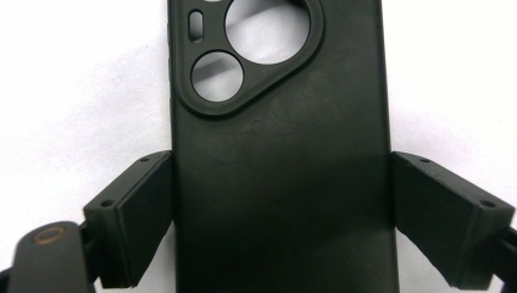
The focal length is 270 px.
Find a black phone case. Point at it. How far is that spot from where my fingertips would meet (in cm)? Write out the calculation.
Where the fingertips would meet: at (281, 164), depth ≈ 11.4 cm
Black phone case: at (284, 221), depth ≈ 8.2 cm
Forward = object depth − fingertip depth = 8.2 − 11.4 = -3.2 cm
Right of the fingertips ≈ -0.1 cm
Down from the fingertips ≈ 1.6 cm
Distance = √(forward² + right² + down²) = √((-3.2)² + (-0.1)² + 1.6²) = 3.6 cm
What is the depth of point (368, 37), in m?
0.085
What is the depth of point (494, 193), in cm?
10.0
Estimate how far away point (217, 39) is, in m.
0.082
